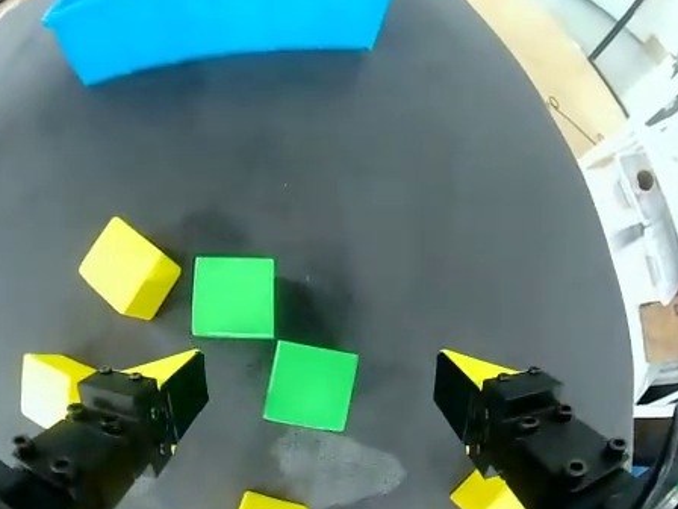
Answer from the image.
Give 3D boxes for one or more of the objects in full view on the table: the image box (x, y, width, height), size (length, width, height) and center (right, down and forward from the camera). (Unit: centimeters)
1. yellow cube: [79, 217, 101, 103], [3.5, 3.0, 2.9], [-8.8, 0.9, 11.7] cm

